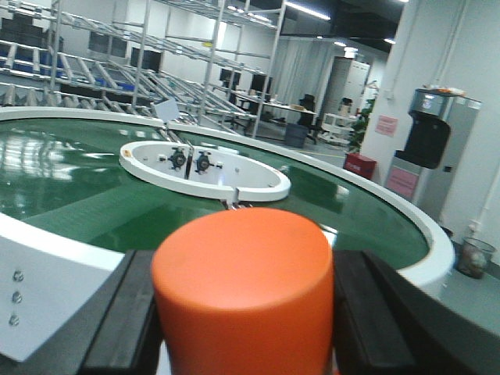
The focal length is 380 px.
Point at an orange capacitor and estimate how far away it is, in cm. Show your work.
Location: (244, 276)
Edge pixels: (155, 291), (332, 291)
Apparent span = 332 - 155 = 177 px
Actual span ~ 4.2 cm
Depth = focal length * actual span / apparent span = 380 * 4.2 / 177 = 9.0 cm
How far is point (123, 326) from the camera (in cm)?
8.3
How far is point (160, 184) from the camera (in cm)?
115.1
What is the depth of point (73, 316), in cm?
8.5
